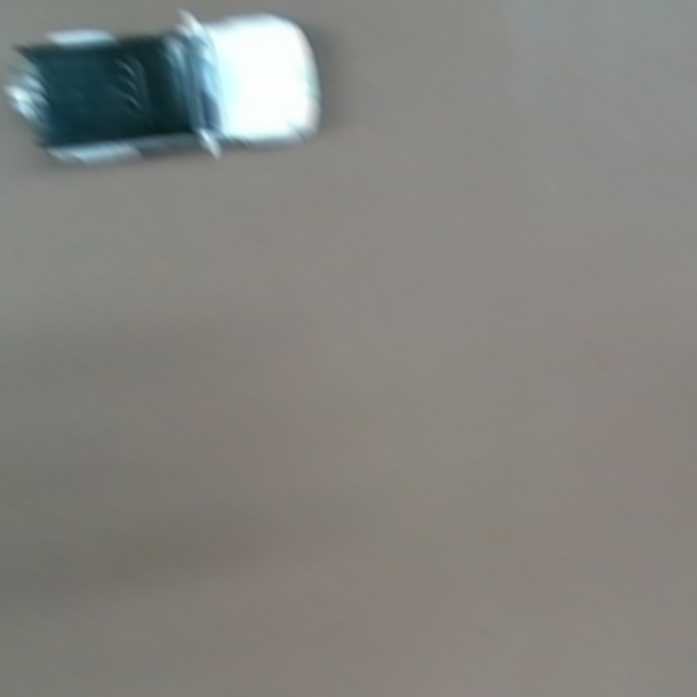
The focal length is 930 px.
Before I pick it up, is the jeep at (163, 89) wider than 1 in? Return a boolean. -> true
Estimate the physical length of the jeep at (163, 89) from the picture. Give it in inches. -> approximately 5.3 in
